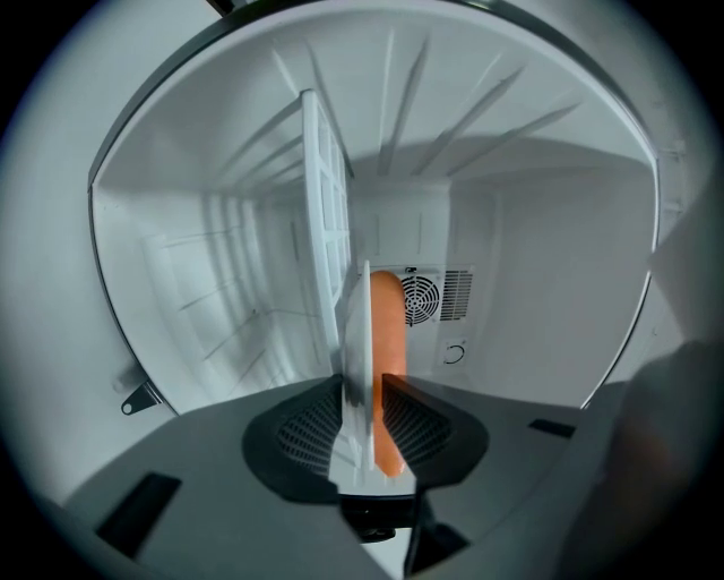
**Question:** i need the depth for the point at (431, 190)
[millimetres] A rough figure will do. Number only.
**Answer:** 207

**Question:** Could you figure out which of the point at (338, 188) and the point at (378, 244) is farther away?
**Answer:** point at (378, 244)

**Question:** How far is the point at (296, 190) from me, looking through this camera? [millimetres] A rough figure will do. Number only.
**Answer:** 205

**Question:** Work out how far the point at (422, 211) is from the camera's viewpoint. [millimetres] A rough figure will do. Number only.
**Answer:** 219

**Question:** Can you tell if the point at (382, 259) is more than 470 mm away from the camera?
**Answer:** Nope

